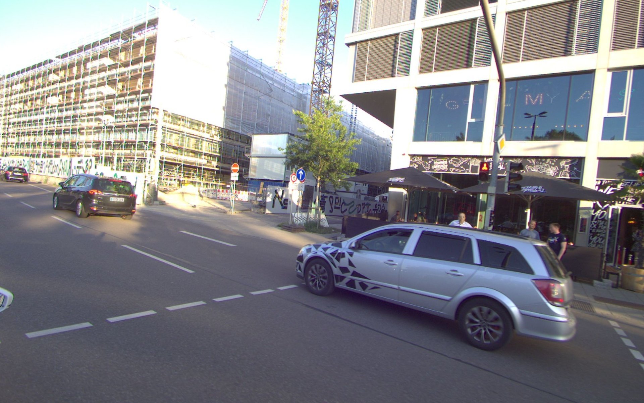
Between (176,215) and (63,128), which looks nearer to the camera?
(176,215)

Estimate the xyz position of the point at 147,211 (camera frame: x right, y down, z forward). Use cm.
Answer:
(-1037, 4, 1946)

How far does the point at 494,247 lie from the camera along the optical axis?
431cm

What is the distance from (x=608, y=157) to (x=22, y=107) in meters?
101

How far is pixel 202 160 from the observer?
48.0 metres

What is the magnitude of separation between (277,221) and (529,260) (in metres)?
16.9

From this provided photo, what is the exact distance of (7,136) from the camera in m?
76.5

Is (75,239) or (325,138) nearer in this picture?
(75,239)

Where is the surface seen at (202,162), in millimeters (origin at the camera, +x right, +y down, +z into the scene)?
(-17561, -6734, 47929)

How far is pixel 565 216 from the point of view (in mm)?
52625

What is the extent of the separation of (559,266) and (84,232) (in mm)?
10837

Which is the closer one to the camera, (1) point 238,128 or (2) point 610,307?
(2) point 610,307

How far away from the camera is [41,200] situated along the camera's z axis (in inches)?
707

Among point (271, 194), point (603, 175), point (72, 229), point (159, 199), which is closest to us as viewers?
point (72, 229)

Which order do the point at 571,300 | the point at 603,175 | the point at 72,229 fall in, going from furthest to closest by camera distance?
the point at 603,175
the point at 72,229
the point at 571,300

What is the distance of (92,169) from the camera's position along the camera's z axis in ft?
89.6

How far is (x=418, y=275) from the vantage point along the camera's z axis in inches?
187

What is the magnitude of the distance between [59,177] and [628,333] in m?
46.6

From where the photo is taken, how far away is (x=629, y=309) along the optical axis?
7842 millimetres

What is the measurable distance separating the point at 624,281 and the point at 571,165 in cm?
693

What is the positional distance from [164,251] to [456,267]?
666cm

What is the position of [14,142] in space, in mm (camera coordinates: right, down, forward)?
(-68265, -14477, 73208)

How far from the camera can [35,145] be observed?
64.4 m
